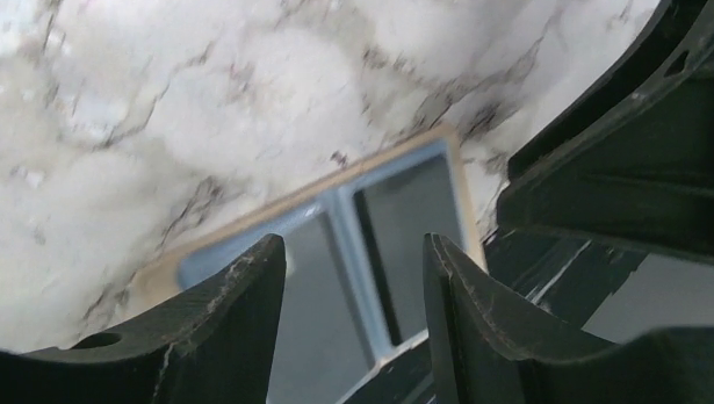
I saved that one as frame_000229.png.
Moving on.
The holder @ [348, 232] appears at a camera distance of 226mm.
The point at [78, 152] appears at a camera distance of 166mm.
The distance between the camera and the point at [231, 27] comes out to 183mm.
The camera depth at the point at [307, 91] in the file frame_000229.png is 204mm.
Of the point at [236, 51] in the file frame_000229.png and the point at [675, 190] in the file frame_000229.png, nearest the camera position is the point at [675, 190] in the file frame_000229.png.
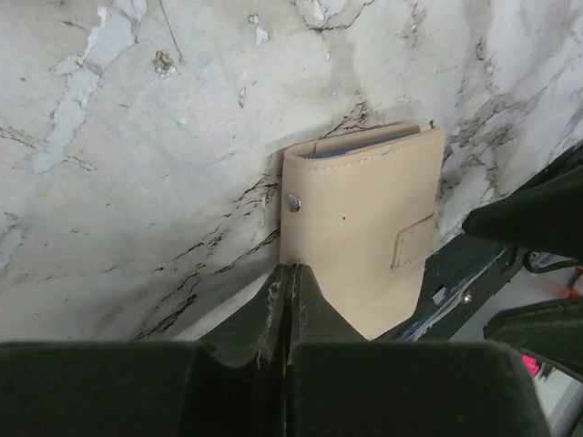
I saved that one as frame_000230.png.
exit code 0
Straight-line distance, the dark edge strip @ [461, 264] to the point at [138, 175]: 257mm.
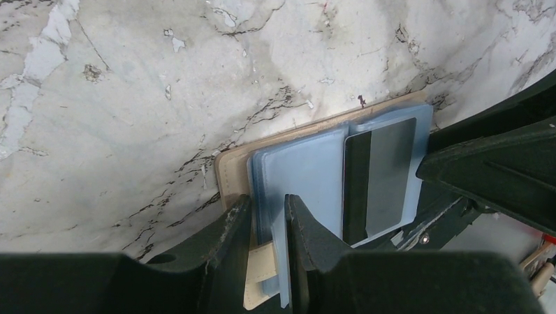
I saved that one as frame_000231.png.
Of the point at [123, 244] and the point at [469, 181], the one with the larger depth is the point at [469, 181].
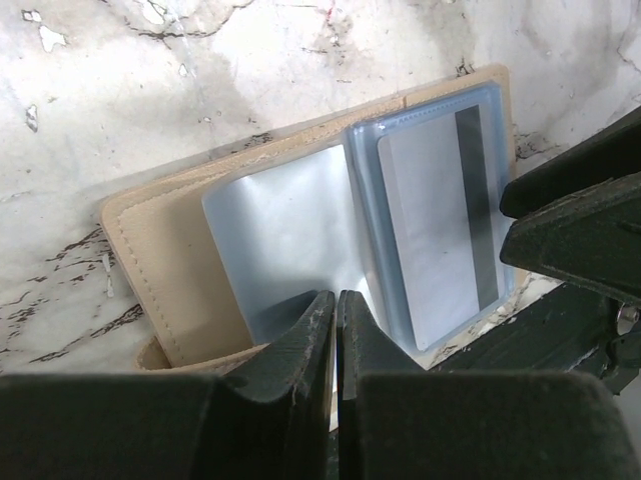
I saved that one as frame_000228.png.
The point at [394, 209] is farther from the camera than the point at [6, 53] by 49mm.
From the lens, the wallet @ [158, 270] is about 122mm away.
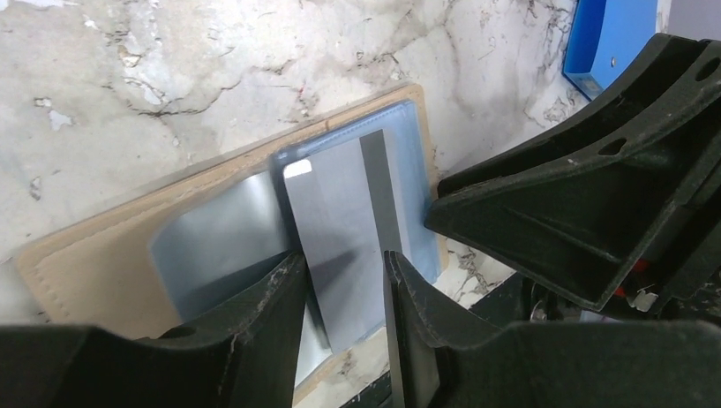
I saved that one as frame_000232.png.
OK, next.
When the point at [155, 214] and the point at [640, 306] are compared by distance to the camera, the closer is the point at [155, 214].
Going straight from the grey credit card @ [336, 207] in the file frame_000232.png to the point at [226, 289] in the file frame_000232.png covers 50mm.
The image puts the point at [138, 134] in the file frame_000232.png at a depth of 110mm.
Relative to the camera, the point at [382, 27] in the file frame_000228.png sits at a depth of 143mm.
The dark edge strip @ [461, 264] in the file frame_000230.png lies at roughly 294mm from the camera.
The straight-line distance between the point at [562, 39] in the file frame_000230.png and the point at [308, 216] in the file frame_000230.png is 245mm.
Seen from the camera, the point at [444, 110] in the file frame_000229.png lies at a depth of 246mm.
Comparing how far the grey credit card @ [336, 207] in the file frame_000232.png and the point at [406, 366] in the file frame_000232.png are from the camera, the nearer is the point at [406, 366] in the file frame_000232.png.
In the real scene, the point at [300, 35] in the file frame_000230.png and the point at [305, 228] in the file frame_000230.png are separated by 62mm, point to point.
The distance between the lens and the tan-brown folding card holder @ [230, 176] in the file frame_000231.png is 144mm.
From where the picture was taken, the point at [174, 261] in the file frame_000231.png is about 70mm away.
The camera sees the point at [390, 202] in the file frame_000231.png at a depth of 210mm.
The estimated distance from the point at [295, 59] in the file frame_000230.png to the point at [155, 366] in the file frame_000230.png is 112mm.
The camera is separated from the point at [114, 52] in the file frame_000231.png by 104mm.
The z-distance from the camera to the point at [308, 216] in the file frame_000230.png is 136mm.
